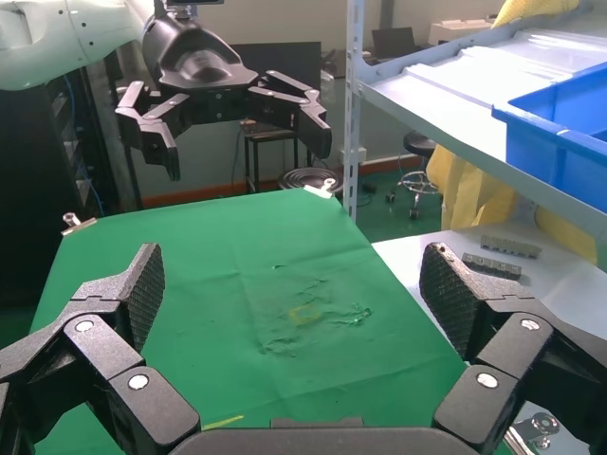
Q1. How far is the surface at x=42, y=175 from me, looking through this camera?
A1. 156.5 centimeters

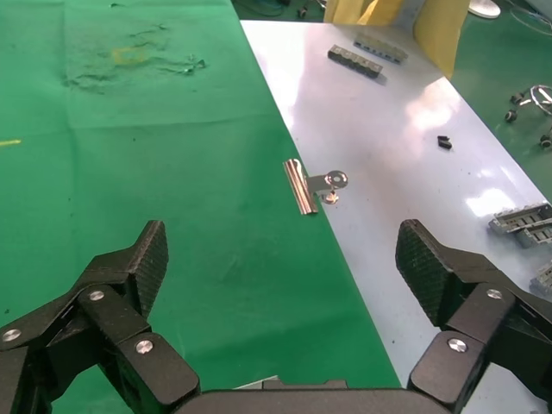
Q2. How far is the surface at x=63, y=339 from me, looking through this camera?
A2. 9.1 centimeters

